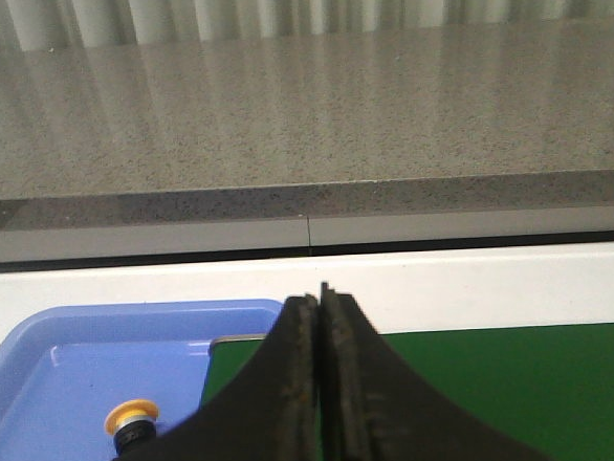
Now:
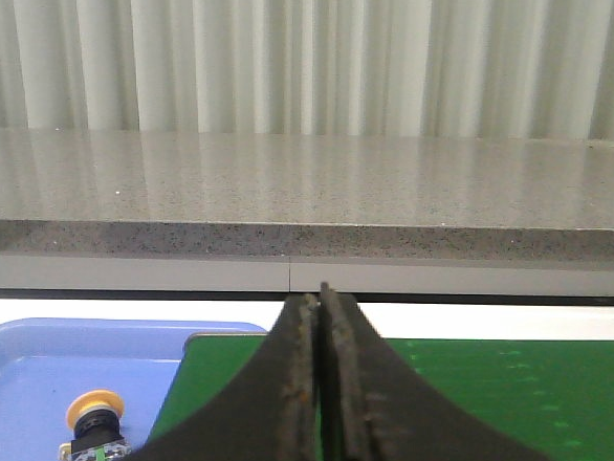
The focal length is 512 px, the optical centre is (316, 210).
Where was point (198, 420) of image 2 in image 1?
on the gripper
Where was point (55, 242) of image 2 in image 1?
[68, 217]
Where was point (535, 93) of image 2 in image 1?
out of view
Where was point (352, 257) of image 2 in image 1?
[372, 212]
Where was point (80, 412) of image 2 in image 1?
[117, 423]
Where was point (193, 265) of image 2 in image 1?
[210, 229]
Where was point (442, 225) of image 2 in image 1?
[468, 174]
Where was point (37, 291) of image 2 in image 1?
[61, 261]
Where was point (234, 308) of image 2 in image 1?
[256, 270]
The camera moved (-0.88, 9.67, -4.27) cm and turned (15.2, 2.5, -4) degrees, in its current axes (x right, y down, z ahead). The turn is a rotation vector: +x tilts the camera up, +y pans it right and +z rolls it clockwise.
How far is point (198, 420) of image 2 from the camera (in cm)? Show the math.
In image 1: it moves with the camera, so can't triangulate
Depth by eye ≈ 6.8 cm
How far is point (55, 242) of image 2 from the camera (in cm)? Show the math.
In image 1: (68, 217)
Lens distortion: small
With the camera's turn undone = (68, 217) rotated by (-15.2, -2.5, 4) degrees = (25, 339)
Disparity in y = 339 - 242 = 97 px
Pixels from centre = 339 - 210 = 129 px
Depth = (focal length · move down - pixels from centre · move ahead) / disparity = (512 · 9.67 - 129 · (-4.27)) / 97 = (4951.04 - (-550.83)) / 97 = 5501.87 / 97 = 56.7 cm
